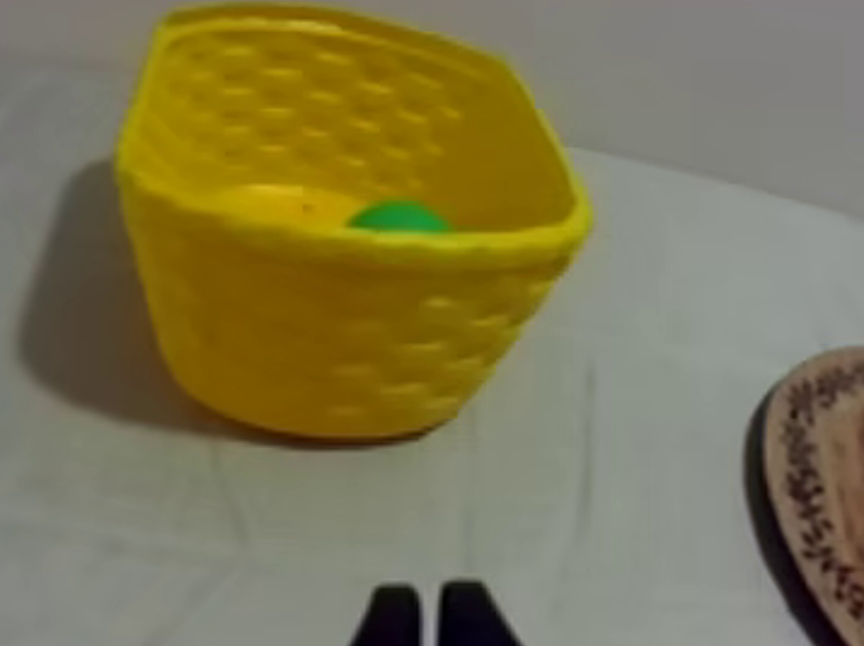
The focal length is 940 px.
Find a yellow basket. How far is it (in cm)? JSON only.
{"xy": [313, 110], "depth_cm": 51.4}
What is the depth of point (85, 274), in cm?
46.2
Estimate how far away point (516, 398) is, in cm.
46.1
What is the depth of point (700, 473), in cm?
44.8
